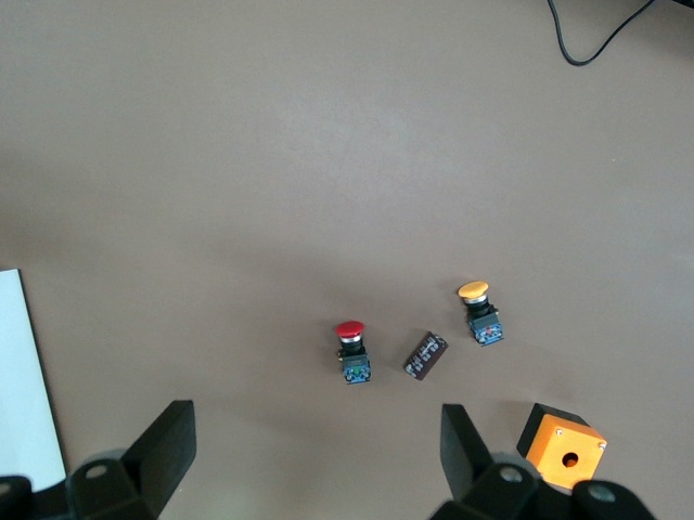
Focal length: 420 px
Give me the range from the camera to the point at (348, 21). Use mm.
Depth: 516 millimetres.
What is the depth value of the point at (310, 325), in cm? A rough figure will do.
58 centimetres from the camera.
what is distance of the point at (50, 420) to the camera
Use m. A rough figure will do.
It's roughly 0.59 metres from the lens.
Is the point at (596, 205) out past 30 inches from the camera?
No
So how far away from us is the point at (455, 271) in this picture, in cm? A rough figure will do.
56 centimetres from the camera.
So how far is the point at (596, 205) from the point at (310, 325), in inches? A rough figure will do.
Around 16 inches, point to point.
